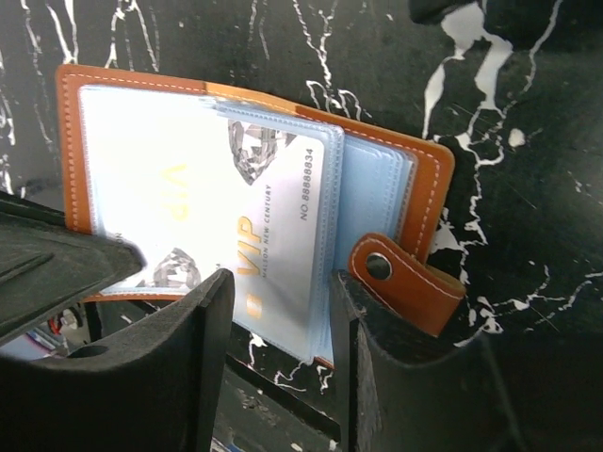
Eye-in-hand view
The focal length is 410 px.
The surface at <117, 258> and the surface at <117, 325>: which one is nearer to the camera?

The surface at <117, 258>

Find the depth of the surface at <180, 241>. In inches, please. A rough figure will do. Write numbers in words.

Seven inches

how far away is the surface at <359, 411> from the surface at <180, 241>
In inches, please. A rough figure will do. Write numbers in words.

Five inches

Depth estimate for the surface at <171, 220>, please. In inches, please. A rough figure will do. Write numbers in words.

Seven inches

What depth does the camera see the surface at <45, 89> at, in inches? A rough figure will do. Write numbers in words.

Ten inches

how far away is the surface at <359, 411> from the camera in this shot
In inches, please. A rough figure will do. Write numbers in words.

Three inches

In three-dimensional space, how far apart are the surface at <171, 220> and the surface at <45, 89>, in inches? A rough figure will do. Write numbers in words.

Six inches

